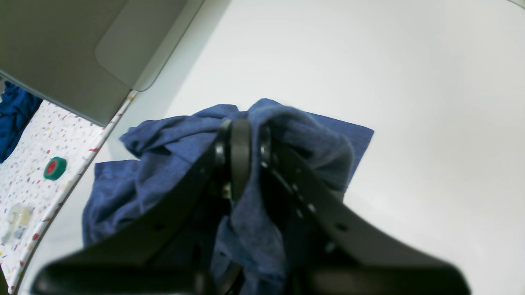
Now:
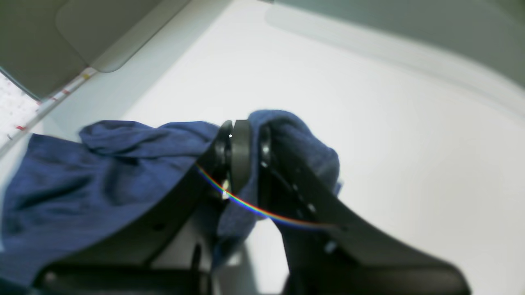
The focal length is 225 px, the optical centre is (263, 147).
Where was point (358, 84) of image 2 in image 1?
[379, 24]
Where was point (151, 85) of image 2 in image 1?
[178, 89]
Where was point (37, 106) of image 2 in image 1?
[101, 131]
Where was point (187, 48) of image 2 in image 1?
[203, 48]
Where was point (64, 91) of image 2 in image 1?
[117, 114]
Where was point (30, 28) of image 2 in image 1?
[81, 68]
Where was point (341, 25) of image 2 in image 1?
out of view
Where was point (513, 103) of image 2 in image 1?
out of view
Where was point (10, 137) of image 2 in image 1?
[85, 159]
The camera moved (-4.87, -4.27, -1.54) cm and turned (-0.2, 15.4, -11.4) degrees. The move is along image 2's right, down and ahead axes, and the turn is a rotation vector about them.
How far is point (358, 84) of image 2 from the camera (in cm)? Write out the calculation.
Match in image 1: (379, 24)
Lens distortion: small
With the camera's turn undone = (379, 24) rotated by (0.2, -15.4, 11.4) degrees = (330, 53)
Disparity in y = 53 - 84 = -31 px
Pixels from centre = 53 - 147 = -94 px
Depth = (focal length × move down - pixels from centre × move ahead) / disparity = (225 × (-4.27) - (-94) × (-1.54)) / (-31) = (-960.75 - 144.76) / (-31) = -1105.51 / (-31) = 35.7 cm
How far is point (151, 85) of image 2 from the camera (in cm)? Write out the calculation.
Match in image 1: (178, 89)
Lens distortion: small
With the camera's turn undone = (178, 89) rotated by (0.2, -15.4, 11.4) degrees = (116, 55)
Disparity in x = 116 - 151 = -35 px
Pixels from centre = 116 - 263 = -147 px
Depth = (focal length × move right - pixels from centre × move ahead) / disparity = (225 × (-4.87) - (-147) × (-1.54)) / (-35) = (-1095.75 - 226.38) / (-35) = -1322.13 / (-35) = 37.8 cm
